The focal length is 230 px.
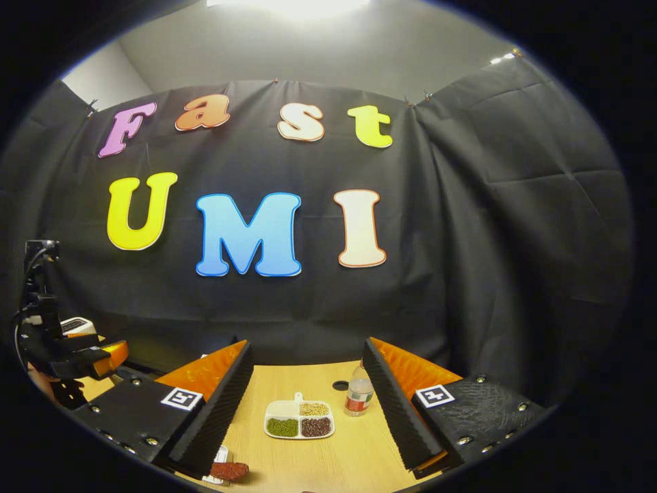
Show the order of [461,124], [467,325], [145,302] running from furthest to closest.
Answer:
[461,124] → [467,325] → [145,302]

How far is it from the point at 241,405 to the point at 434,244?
0.877 metres

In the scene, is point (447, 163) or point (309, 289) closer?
point (309, 289)

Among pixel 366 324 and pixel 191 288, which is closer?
pixel 191 288

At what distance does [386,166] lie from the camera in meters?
0.825

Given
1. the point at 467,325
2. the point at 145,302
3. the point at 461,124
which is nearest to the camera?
the point at 145,302

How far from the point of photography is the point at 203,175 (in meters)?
0.619

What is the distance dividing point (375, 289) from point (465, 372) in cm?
51.9

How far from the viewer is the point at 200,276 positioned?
0.592 m

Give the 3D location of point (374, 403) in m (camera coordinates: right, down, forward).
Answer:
(0.129, 0.441, 0.406)

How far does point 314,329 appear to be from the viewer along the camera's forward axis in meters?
0.650

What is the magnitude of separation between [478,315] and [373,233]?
0.512 meters

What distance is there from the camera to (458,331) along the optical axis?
65.5 cm

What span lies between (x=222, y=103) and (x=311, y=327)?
1043 millimetres

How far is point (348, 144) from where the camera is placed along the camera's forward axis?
79.6 cm

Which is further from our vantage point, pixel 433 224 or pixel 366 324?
pixel 433 224

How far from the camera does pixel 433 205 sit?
82.3cm

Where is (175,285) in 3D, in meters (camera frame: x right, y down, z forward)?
(-0.484, 0.139, 0.564)

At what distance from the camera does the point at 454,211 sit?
0.764 m

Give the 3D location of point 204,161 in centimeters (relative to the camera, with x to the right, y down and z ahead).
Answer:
(-42.3, -34.0, 62.1)

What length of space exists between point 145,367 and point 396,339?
2.530 ft

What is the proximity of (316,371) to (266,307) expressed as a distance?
0.279 meters

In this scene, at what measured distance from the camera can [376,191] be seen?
0.786 m
